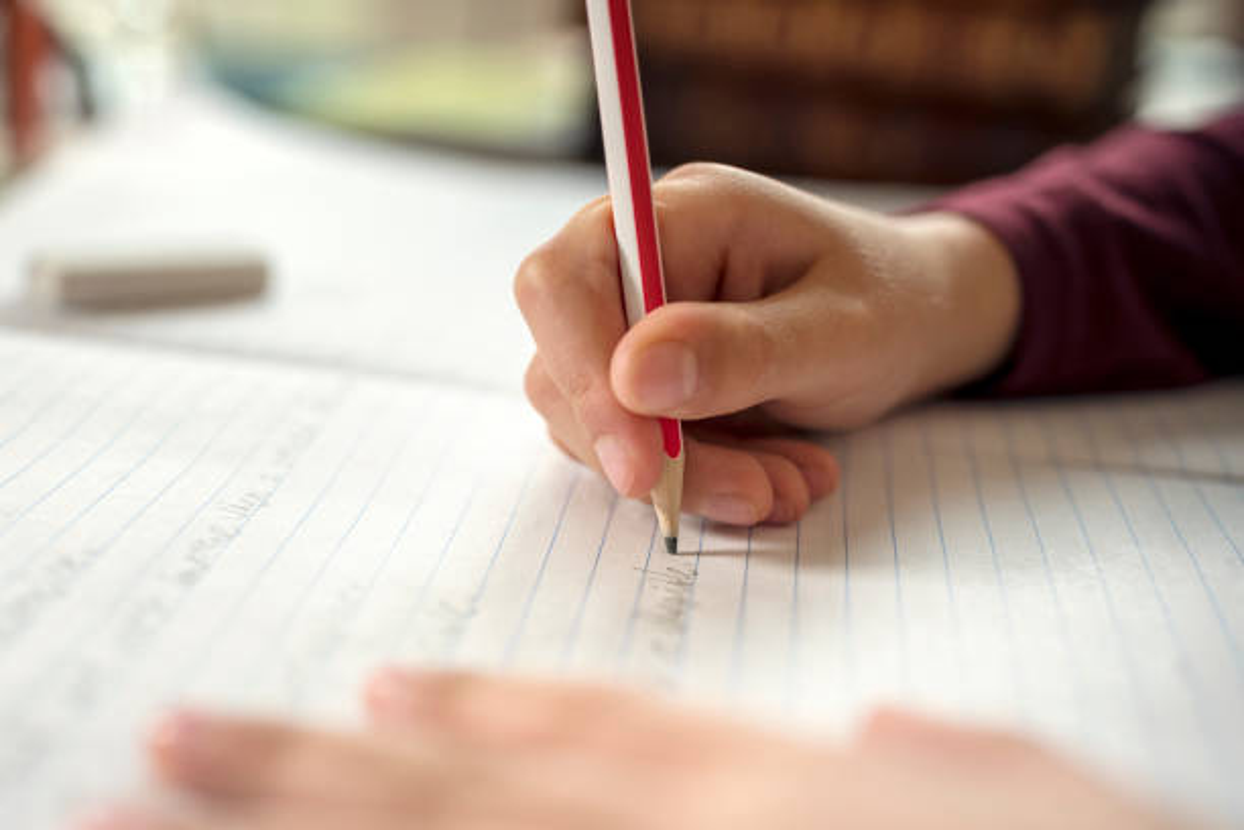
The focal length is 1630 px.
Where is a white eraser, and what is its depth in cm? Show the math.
Location: (147, 277)
Edge pixels: (29, 281), (267, 273)
Apparent span = sqrt((267 - 29)**2 + (281 - 273)**2) = 238 px
Physical span ~ 5.2 cm
Distance = focal length * physical span / apparent span = 1630 * 5.2 / 238 = 35.6 cm
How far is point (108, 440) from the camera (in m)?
0.280
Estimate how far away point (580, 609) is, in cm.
24.2
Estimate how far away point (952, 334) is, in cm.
31.2
